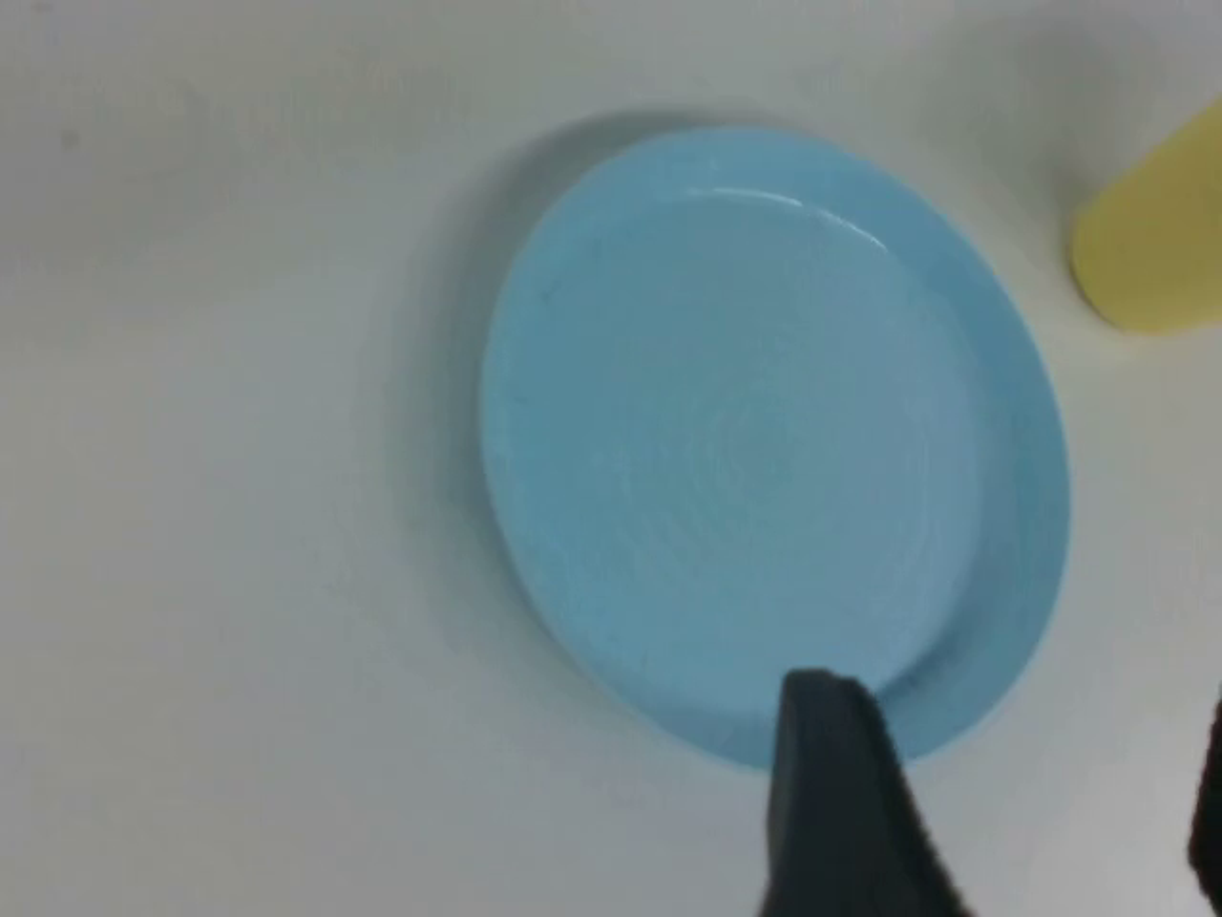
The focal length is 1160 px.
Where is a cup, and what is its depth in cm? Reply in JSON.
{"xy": [1156, 237], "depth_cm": 37.3}
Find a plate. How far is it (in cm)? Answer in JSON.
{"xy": [764, 423], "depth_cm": 33.8}
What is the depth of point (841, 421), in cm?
34.8
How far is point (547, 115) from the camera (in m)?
0.354
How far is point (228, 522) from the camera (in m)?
0.283
